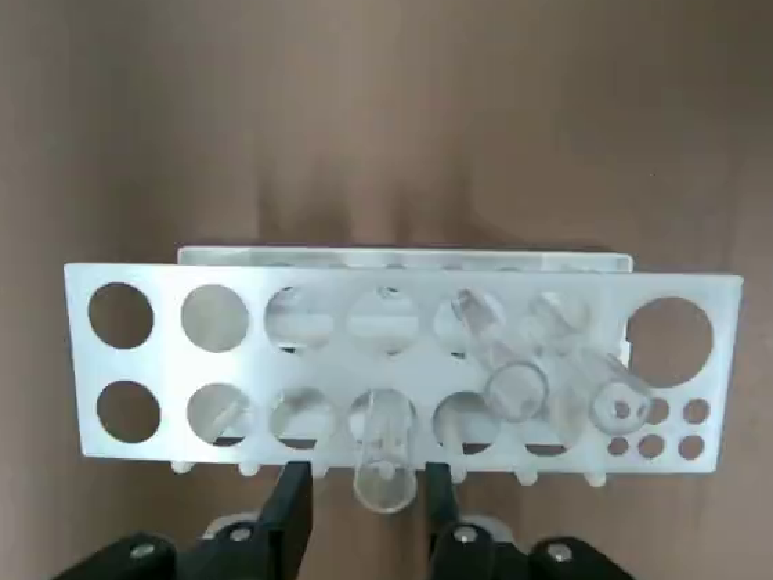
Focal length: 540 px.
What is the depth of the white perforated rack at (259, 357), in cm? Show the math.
True size ≈ 22.1 cm
Edge pixels: (74, 355), (729, 373)
Size in pixels = √((729 - 74)² + (373 - 355)²) = 655 px
Distance from the camera = focal length · true size / size in pixels = 540 · 22.1 / 655 = 18.2 cm
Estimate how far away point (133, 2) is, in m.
0.249
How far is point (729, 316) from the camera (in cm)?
17.2
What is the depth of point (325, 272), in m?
0.174
